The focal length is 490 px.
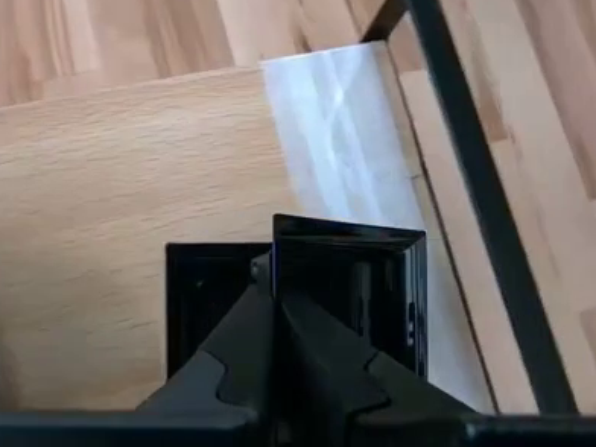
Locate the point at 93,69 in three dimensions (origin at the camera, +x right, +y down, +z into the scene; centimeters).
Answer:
(-13.6, -10.3, 31.3)

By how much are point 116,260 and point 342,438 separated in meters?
0.112

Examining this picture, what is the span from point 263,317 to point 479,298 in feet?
0.383

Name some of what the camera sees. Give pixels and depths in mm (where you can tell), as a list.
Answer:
- small square plate (345, 292)
- raised shelf (50, 178): 154 mm

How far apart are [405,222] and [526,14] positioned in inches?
11.86

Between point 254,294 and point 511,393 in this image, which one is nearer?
point 254,294

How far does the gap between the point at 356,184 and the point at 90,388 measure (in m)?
0.111

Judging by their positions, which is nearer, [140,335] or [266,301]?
[266,301]

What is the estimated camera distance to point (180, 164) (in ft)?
0.541

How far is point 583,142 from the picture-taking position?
38.6 centimetres

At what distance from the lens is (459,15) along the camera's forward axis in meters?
0.383

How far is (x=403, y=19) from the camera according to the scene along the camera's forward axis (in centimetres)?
18.1

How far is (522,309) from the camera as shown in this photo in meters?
0.147

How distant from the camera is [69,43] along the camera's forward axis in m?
0.313

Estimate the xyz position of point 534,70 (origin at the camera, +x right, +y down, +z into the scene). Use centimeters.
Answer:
(17.3, -11.3, 38.8)

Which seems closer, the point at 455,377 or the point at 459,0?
the point at 455,377

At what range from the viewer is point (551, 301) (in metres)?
0.356

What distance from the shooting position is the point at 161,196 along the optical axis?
6.35 inches
